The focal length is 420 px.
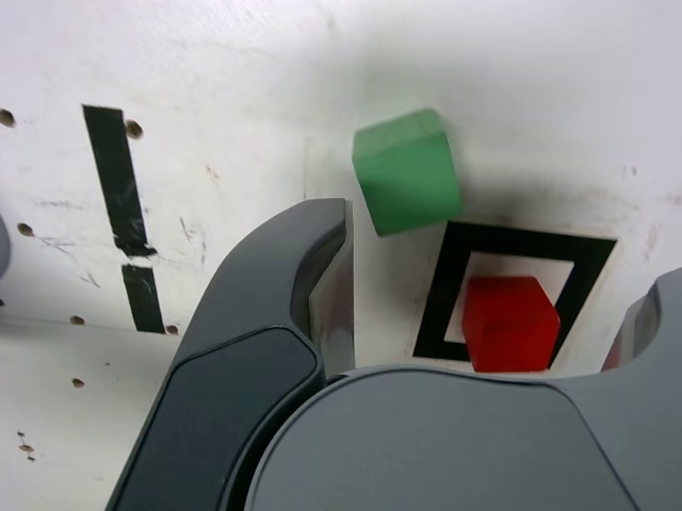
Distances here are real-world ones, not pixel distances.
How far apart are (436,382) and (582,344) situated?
261 millimetres

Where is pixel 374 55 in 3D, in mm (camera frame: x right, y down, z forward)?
(16, -89, 184)

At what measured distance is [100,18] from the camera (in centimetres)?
18.1

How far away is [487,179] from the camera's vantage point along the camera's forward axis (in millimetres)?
214

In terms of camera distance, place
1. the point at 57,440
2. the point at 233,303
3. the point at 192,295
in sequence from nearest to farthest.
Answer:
the point at 233,303 → the point at 192,295 → the point at 57,440

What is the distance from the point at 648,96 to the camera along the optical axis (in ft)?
0.62

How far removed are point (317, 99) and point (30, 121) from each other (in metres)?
0.15

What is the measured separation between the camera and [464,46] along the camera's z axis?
0.18m

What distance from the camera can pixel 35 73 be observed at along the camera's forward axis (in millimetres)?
196

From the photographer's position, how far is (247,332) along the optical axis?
0.08 m

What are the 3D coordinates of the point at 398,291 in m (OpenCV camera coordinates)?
(0.037, 0.022, 0.257)

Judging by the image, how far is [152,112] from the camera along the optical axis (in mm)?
203

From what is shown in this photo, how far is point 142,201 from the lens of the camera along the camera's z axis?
0.23 meters

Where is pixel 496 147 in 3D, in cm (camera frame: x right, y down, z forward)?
(7.8, -5.4, 20.5)

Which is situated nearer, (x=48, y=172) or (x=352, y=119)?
(x=352, y=119)

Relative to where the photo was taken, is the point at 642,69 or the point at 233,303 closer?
the point at 233,303

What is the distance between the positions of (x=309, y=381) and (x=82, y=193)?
8.63 inches

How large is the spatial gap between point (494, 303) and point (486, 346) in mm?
24

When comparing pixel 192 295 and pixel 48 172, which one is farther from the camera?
pixel 192 295

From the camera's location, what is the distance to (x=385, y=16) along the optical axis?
0.18m

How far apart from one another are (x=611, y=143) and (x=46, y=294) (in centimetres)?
34.3

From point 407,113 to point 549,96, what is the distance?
0.213 feet

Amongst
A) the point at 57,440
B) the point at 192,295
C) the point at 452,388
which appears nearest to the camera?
the point at 452,388
